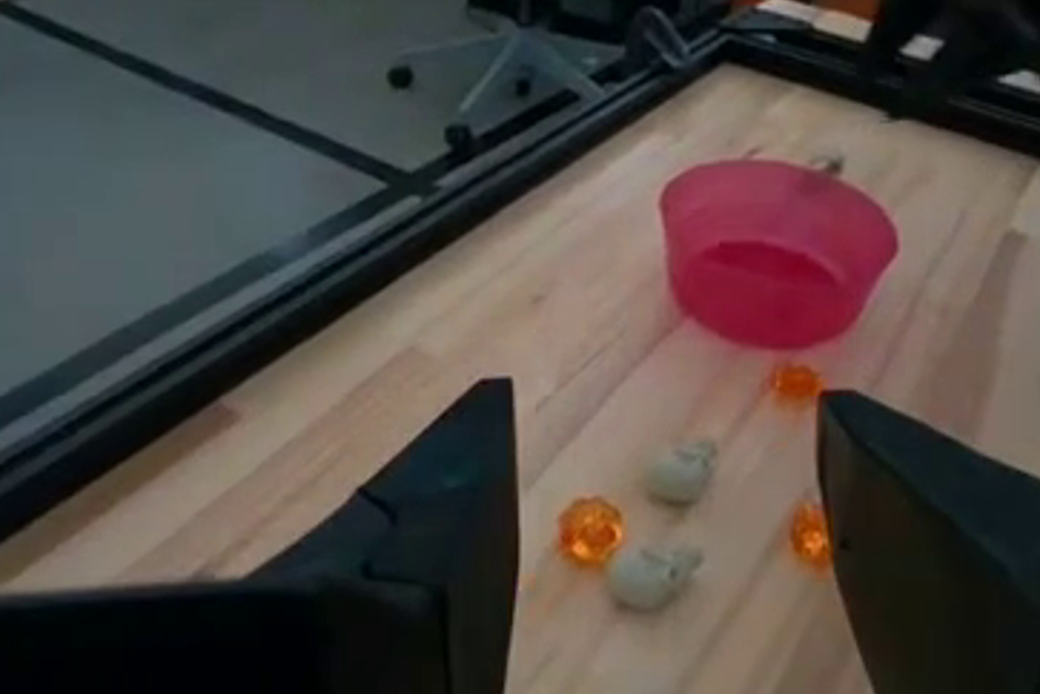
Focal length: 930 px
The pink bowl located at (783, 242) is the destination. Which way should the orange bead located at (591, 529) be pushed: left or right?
right

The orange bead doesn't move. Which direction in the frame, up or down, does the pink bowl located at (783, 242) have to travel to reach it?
down

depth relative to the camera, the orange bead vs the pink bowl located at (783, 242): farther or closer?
closer

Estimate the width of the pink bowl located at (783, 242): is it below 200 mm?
yes

